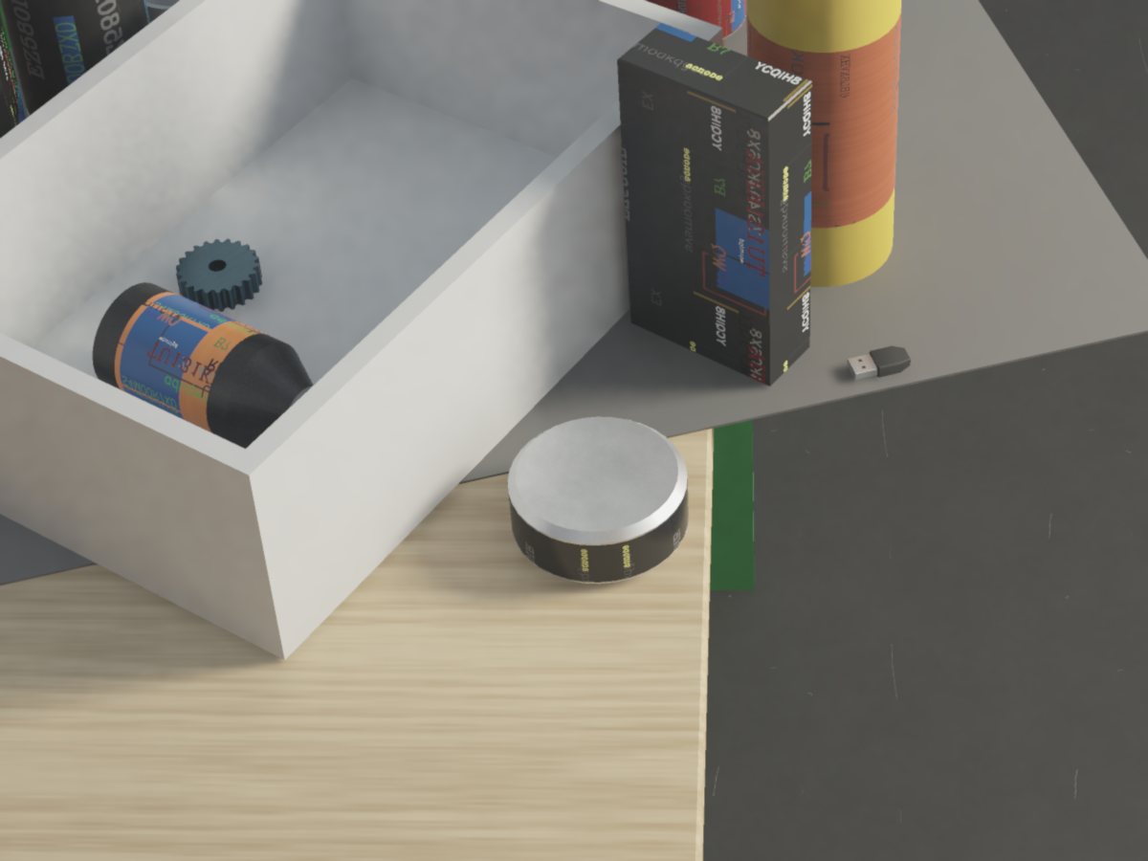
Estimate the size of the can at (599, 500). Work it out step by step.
Physical size ≈ 8.4 cm
Edge pixels: (509, 500), (688, 500)
Size in pixels = 688 - 509 = 179 px
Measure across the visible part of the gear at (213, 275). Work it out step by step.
Physical size ≈ 4.3 cm
Edge pixels: (178, 282), (259, 268)
Size in pixels = √((259 - 178)² + (282 - 268)²) = 82 px
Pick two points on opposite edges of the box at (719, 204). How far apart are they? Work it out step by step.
Physical size ≈ 9.5 cm
Edge pixels: (625, 204), (810, 204)
Size in pixels = 810 - 625 = 185 px
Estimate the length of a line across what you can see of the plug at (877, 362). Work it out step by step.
Physical size ≈ 3.1 cm
Edge pixels: (849, 369), (908, 356)
Size in pixels = √((908 - 849)² + (369 - 356)²) = 60 px
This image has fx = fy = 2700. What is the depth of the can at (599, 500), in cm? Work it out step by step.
Depth = focal length × physical size / size in pixels = 2700 × 8.4 / 179 = 126.7 cm
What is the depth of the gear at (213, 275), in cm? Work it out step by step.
Depth = focal length × physical size / size in pixels = 2700 × 4.3 / 82 = 141.6 cm
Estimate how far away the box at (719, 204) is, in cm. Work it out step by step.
Depth = focal length × physical size / size in pixels = 2700 × 9.5 / 185 = 138.6 cm
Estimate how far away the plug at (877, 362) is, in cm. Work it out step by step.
Depth = focal length × physical size / size in pixels = 2700 × 3.1 / 60 = 139.5 cm
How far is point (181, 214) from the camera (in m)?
1.474
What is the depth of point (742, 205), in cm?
128.9
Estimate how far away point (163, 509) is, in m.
1.225
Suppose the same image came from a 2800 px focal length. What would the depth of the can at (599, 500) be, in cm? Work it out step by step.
Depth = focal length × physical size / size in pixels = 2800 × 8.4 / 179 = 131.4 cm
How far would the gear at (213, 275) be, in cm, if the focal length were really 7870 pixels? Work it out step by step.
Depth = focal length × physical size / size in pixels = 7870 × 4.3 / 82 = 412.7 cm
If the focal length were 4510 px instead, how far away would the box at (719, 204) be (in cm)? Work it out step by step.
Depth = focal length × physical size / size in pixels = 4510 × 9.5 / 185 = 231.6 cm
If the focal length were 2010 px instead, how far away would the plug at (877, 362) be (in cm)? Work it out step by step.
Depth = focal length × physical size / size in pixels = 2010 × 3.1 / 60 = 103.8 cm
